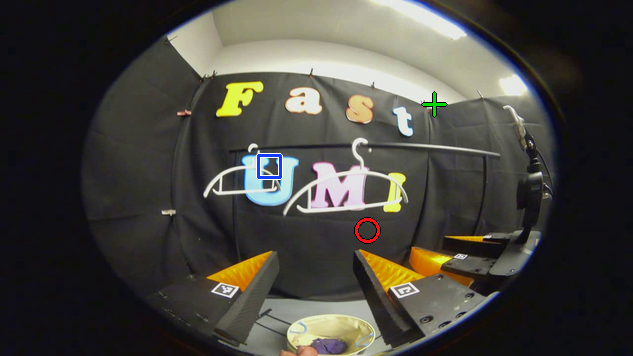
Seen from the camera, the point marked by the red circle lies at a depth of 0.884 m.
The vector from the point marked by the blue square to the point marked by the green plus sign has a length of 1.677 m.
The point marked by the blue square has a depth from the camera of 0.853 m.
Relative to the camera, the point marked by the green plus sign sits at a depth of 1.083 m.
